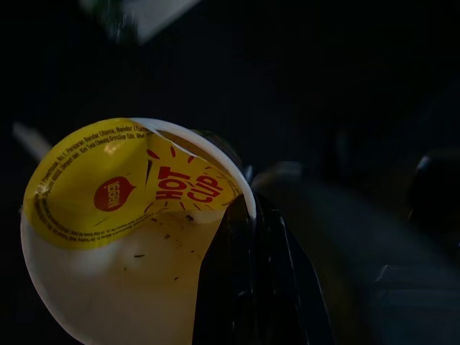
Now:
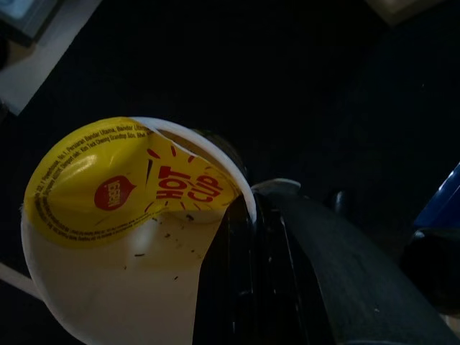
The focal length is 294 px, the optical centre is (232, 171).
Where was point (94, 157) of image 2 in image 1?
moved
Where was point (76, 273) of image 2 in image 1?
on the gripper
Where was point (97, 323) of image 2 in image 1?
on the gripper
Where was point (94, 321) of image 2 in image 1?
on the gripper
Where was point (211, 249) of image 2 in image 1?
on the gripper
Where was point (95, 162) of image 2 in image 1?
moved
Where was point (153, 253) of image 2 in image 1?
moved
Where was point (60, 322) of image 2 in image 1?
on the gripper
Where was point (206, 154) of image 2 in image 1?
on the gripper
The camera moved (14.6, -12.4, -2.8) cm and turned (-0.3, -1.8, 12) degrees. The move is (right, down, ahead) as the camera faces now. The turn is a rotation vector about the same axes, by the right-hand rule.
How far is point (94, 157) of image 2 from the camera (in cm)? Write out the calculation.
Same point in image 1: it moved, so can't triangulate
Depth ≈ 9.2 cm
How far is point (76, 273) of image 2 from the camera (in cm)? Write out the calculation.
Same point in image 1: it moves with the camera, so can't triangulate
Depth ≈ 10.6 cm
